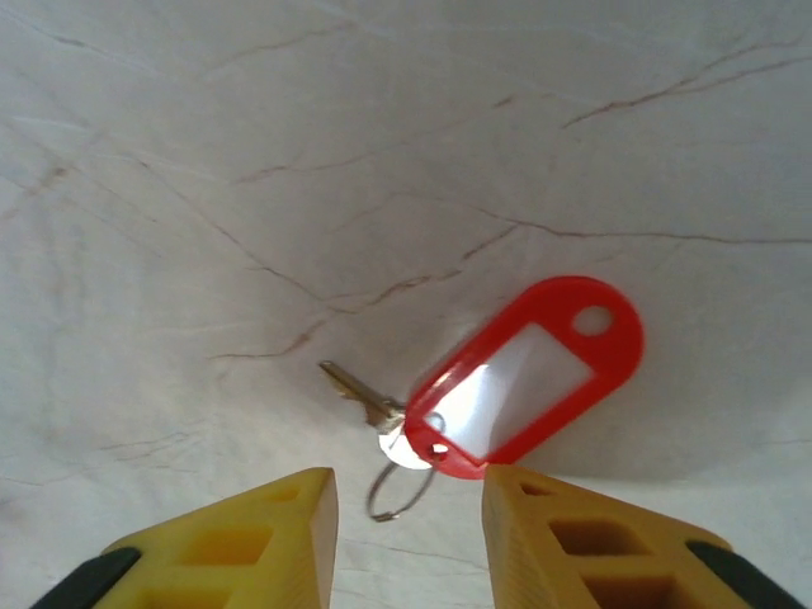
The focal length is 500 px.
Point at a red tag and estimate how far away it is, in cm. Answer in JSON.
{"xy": [534, 368], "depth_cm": 8.6}
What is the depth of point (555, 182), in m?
0.071
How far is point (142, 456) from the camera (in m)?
0.127
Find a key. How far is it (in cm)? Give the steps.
Location: (385, 411)
Endpoints: (325, 361), (399, 427)
Span in the image = sqrt((399 - 325)^2 + (427 - 361)^2) = 99 px
Actual span ≈ 2.0 cm
Distance = focal length * actual span / span in the image = 500 * 2.0 / 99 = 10.1 cm
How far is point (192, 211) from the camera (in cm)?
8.8
